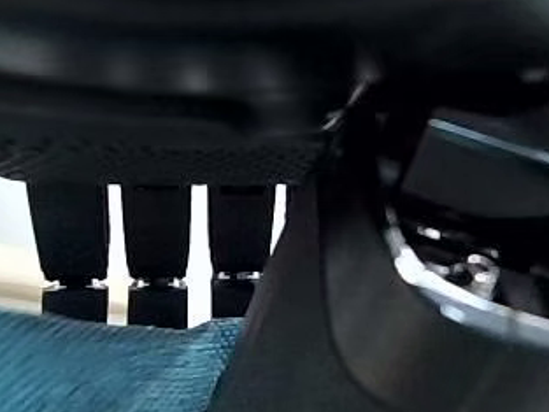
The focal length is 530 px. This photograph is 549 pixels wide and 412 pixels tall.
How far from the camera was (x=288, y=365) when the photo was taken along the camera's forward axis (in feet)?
0.250

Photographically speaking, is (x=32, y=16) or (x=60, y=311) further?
(x=60, y=311)

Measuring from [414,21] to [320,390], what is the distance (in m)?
0.048

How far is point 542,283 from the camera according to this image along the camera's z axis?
75 millimetres

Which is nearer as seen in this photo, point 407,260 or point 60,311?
point 407,260

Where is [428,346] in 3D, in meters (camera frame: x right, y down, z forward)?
(0.018, 0.016, 0.063)

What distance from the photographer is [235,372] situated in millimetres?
87

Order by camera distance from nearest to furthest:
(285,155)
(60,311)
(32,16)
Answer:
(32,16) < (285,155) < (60,311)

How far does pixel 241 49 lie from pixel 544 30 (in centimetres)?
3.6

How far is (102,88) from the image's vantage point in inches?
2.46

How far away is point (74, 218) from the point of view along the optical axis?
123 mm

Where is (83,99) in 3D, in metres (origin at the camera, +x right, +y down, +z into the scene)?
(-0.023, -0.013, 0.063)

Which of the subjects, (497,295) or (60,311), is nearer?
(497,295)

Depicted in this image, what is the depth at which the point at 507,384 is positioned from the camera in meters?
0.064

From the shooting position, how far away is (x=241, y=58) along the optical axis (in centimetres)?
6.4

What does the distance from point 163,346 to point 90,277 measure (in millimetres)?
35

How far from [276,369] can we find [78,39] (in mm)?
52

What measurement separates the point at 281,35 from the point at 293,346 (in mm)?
42

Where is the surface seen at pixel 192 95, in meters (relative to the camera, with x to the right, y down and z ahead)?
(-0.010, -0.013, 0.064)

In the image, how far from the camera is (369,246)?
6.4 cm

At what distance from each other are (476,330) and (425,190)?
1.8 cm

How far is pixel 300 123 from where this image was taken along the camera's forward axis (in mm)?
72

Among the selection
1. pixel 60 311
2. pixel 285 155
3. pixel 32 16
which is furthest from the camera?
pixel 60 311
